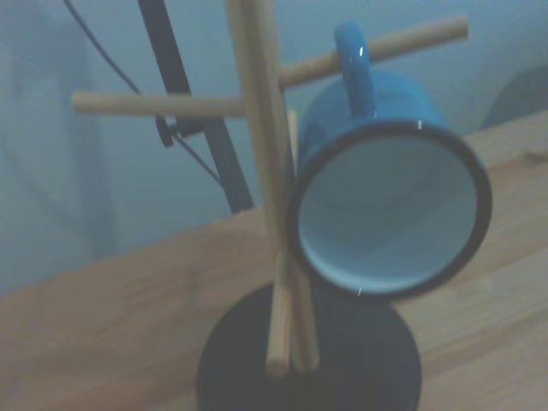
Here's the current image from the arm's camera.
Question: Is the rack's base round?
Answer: Yes, it's round.

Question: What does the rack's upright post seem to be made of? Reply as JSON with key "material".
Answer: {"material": "wood"}

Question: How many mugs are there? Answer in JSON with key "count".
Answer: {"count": 1}

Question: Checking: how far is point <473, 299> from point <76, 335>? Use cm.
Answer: Roughly 32 cm.

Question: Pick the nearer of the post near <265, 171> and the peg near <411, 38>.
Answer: The peg.

